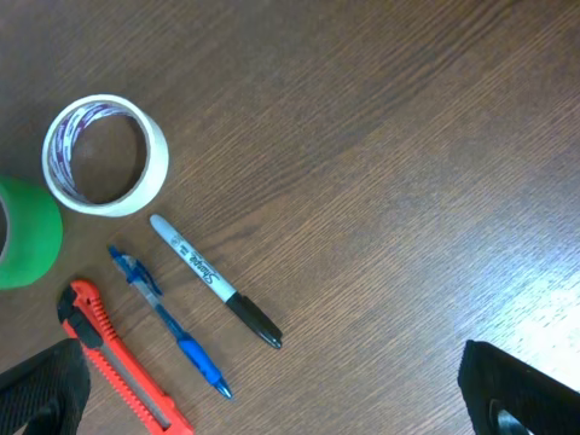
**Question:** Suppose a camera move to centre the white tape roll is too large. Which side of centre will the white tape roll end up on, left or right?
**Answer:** right

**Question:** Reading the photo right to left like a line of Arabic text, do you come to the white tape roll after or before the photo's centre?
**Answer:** after

